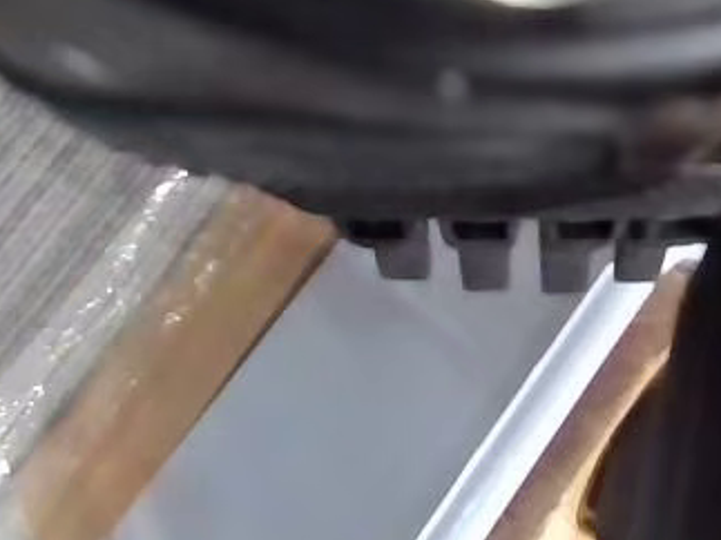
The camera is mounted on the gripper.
Query: Which is nearer to the camera, would you say: pixel (405, 208) or pixel (289, 10)?
Options: pixel (405, 208) | pixel (289, 10)
Result: pixel (289, 10)
Query: Which sits in front relative to the camera, pixel (472, 494) or pixel (697, 300)?
Options: pixel (472, 494) | pixel (697, 300)
Result: pixel (697, 300)
Query: Is it pixel (130, 217) or pixel (168, 110) that's farther from the camera?
Options: pixel (130, 217) | pixel (168, 110)
Result: pixel (130, 217)
Query: Distance of pixel (289, 10) relative to pixel (697, 300)?
Options: 20 mm | 152 mm | 40 mm | 78 mm
Result: 40 mm
Query: Roughly how far is pixel (405, 208) from pixel (472, 494) in the actual scene?
Options: 153 mm | 76 mm | 37 mm | 309 mm
Result: 309 mm
Query: At what distance from the camera does pixel (599, 137) appear?
Options: 105 mm | 71 mm | 33 mm | 48 mm
Result: 48 mm
Query: Next, the distance between pixel (599, 137) and pixel (130, 217).
Options: 86 mm | 780 mm | 180 mm | 374 mm
Result: 780 mm
